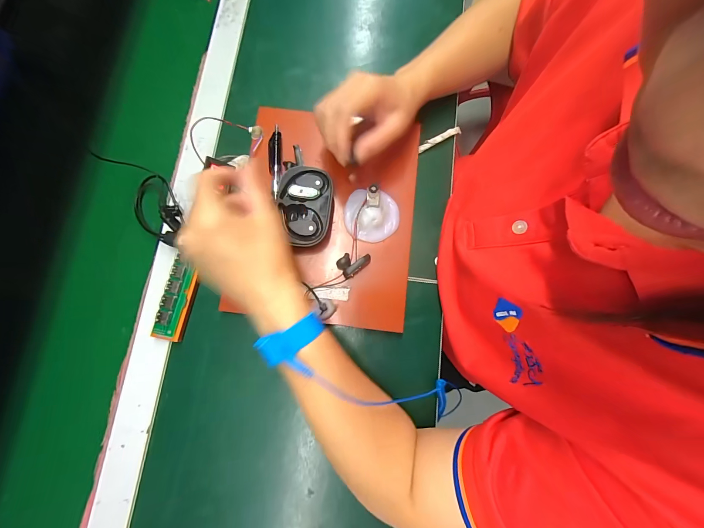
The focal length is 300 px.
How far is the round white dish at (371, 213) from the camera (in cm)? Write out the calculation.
Edge pixels: (372, 184), (372, 243)
Real span ≈ 6.7 cm
Span in pixels = 243 - 184 = 59 px
Distance = focal length × real span / span in pixels = 300 × 6.7 / 59 = 34.1 cm
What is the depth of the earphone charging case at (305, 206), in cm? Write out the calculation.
Edge pixels: (304, 166), (304, 248)
Real span ≈ 9.0 cm
Span in pixels = 248 - 166 = 82 px
Distance = focal length × real span / span in pixels = 300 × 9.0 / 82 = 32.9 cm
